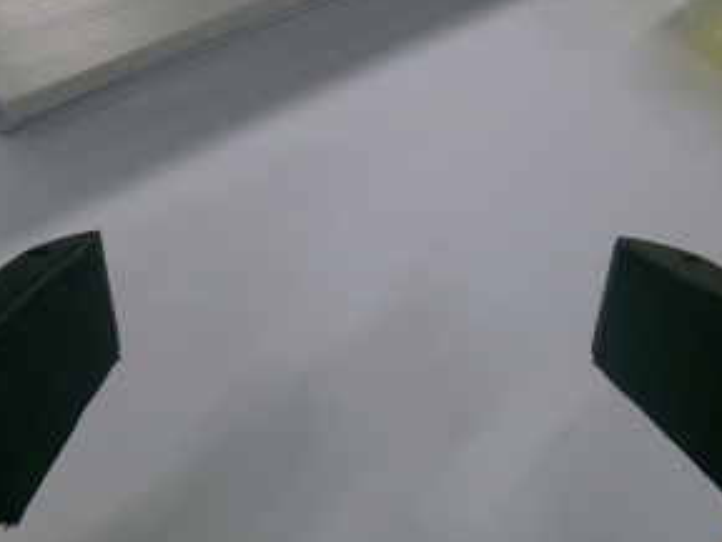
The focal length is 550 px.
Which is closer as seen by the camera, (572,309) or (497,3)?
(572,309)

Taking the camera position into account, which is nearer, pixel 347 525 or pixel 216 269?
pixel 347 525

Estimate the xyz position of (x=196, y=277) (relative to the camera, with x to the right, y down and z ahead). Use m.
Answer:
(-0.052, 0.002, 0.169)

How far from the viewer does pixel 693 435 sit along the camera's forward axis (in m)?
0.082

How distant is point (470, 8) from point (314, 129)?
11.1cm

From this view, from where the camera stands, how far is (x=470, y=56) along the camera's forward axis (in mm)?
242

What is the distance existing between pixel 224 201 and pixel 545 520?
13.6 cm

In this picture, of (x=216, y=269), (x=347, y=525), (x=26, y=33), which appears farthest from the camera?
(x=26, y=33)

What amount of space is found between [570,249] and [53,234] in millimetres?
174

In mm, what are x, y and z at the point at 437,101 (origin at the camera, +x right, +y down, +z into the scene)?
(31, -69, 225)

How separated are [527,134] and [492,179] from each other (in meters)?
0.031

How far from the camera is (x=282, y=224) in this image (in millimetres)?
183

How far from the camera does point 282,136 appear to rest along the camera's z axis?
0.668 feet

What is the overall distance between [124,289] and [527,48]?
20.1 cm

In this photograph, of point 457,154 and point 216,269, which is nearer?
point 216,269

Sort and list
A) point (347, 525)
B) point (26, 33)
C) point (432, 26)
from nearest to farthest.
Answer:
point (347, 525), point (26, 33), point (432, 26)

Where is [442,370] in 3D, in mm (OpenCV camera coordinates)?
(24, 29, 163)

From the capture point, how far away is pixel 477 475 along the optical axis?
5.85 inches

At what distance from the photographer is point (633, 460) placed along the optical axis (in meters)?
0.157

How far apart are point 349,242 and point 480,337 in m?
0.052

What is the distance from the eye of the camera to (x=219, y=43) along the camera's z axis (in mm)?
221

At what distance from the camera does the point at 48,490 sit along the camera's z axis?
132 millimetres

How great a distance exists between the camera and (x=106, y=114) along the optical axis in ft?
0.650
